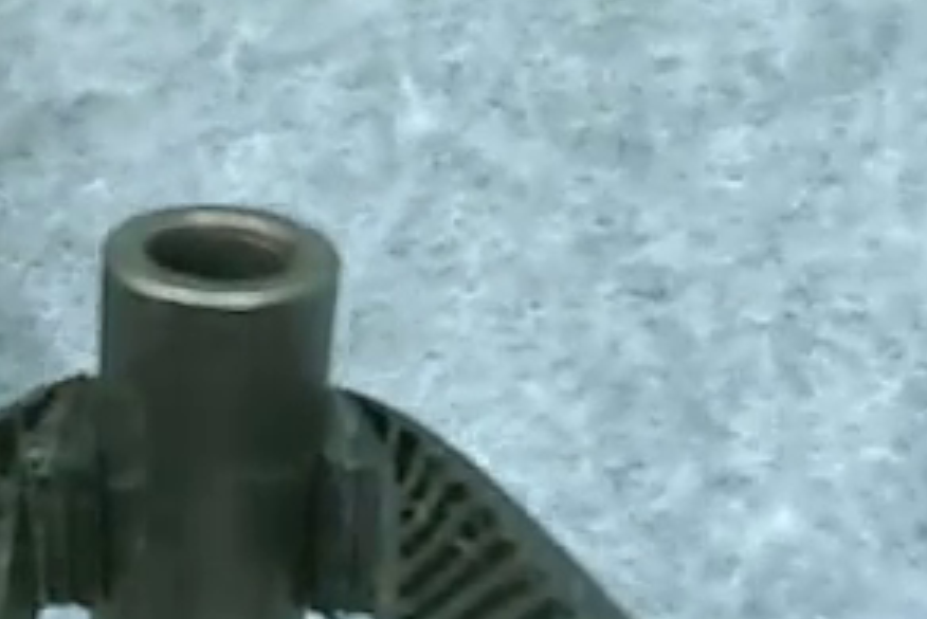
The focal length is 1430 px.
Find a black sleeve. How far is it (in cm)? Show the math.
Location: (214, 315)
Opposite edges: (101, 442), (323, 452)
Size in pixels = sqrt((323 - 101)^2 + (452 - 442)^2) = 222 px
Real size: about 1.7 cm
Depth = focal length * real size / size in pixels = 1430 * 1.7 / 222 = 11.0 cm
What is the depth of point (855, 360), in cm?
16.1
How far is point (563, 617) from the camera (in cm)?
9.6
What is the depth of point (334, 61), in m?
0.172
